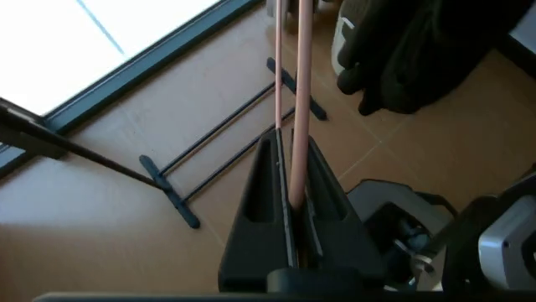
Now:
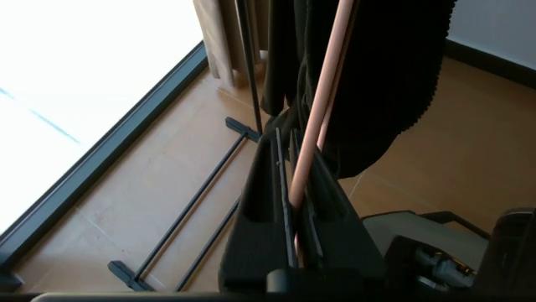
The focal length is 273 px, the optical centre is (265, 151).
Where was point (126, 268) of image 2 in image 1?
[153, 164]
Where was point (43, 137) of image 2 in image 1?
[101, 30]
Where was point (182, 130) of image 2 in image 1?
[226, 58]
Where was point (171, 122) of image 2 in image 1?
[217, 47]
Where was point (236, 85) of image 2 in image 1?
[287, 29]
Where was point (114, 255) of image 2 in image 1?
[145, 151]
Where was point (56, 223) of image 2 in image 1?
[100, 111]
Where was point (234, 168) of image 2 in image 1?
[264, 106]
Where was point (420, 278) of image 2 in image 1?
[395, 240]
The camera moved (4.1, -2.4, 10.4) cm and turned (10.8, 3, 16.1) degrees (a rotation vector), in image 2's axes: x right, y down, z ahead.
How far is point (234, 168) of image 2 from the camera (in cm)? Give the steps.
Same point in image 1: (264, 106)
Lens distortion: small
With the camera's turn undone = (264, 106) rotated by (-10.8, -3, -16.1) degrees = (245, 161)
Parallax in x = 245 - 234 = 11 px
Pixels from centre = 245 - 265 = -20 px
Depth = (focal length * move right - pixels from centre * move ahead) / parallax = (273 * 4.1 - (-20) * 10.4) / 11 = (1119.3 - (-208)) / 11 = 1327.3 / 11 = 120.7 cm
